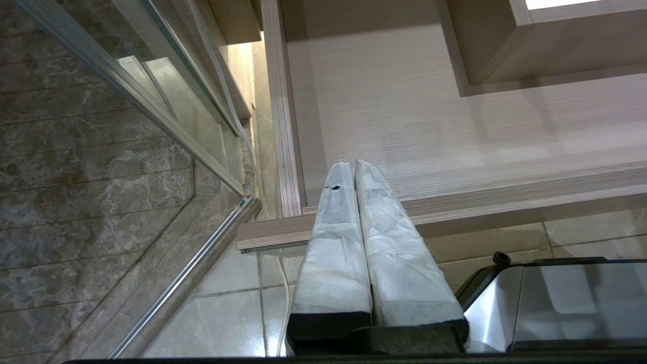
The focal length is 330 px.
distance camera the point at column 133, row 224 About 0.639 meters
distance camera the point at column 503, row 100 About 0.448 meters
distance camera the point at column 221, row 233 About 0.620 meters
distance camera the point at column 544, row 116 About 0.441 meters
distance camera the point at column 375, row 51 About 0.469 meters
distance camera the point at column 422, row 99 About 0.450 meters
